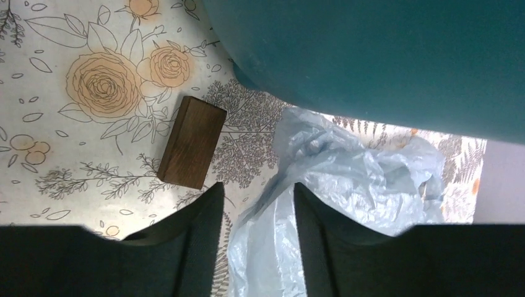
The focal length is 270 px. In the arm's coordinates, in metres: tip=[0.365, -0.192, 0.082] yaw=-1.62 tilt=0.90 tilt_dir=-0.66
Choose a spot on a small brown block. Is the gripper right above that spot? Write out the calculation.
Small brown block: at (201, 117)
Going straight down, the gripper lands at: (207, 162)
Offset right in the picture ≈ -0.010 m
Offset up in the picture ≈ 0.036 m
Picture right, in the arm's axes = (cos(yaw), sin(yaw)) = (cos(-1.62), sin(-1.62)) = (-0.049, -0.999)
Picture up, in the arm's axes = (-sin(yaw), cos(yaw)) = (0.999, -0.049)
Move = offset right × picture right + offset up × picture up = -0.010 × (-0.049, -0.999) + 0.036 × (0.999, -0.049) = (0.036, 0.008) m
Target = tip + move = (0.365, -0.192) + (0.036, 0.008) = (0.401, -0.184) m
Length of the move = √(0.036² + 0.008²) = 0.037 m
Lined up (within 0.02 m)? 0.037 ≥ 0.02, so no
